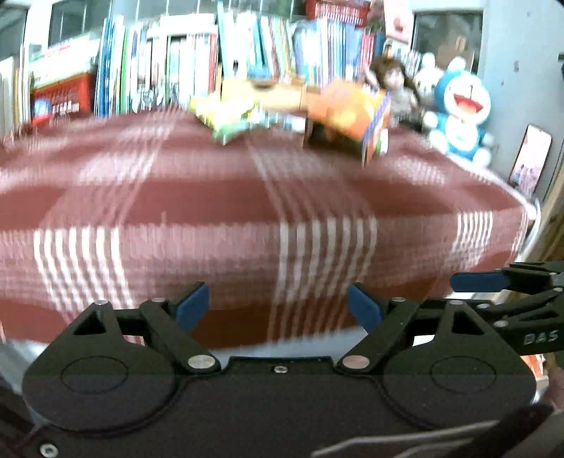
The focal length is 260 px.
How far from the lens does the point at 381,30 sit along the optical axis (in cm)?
67.9

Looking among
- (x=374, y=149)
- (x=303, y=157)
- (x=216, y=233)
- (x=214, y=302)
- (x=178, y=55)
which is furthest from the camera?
(x=178, y=55)

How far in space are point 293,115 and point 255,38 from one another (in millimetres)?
310

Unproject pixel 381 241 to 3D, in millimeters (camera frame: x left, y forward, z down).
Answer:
(-90, 224, 17)

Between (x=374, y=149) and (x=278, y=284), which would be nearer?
(x=278, y=284)

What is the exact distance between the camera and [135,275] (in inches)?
7.10

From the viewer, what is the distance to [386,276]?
0.25m

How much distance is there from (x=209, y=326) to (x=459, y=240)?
0.947 ft

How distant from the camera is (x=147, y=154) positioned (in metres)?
0.30

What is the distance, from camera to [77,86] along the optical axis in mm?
490

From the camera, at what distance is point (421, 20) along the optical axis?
2.376 feet

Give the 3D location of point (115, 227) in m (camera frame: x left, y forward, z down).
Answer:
(0.125, 0.172, 0.004)

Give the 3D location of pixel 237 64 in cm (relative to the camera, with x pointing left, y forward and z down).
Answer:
(12.9, 67.8, -47.1)

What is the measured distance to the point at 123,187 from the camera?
0.22 meters

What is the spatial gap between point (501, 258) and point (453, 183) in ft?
0.52

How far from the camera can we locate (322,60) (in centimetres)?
69.9

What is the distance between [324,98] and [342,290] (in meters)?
0.26

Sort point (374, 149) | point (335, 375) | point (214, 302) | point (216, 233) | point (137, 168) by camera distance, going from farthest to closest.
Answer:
point (374, 149) > point (137, 168) > point (214, 302) > point (216, 233) > point (335, 375)

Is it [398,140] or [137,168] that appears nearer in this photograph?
[137,168]

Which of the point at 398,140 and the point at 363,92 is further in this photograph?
the point at 398,140

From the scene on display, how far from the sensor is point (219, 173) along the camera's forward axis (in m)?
0.27

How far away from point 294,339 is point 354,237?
0.449 feet

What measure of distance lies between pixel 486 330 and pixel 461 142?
0.67 metres
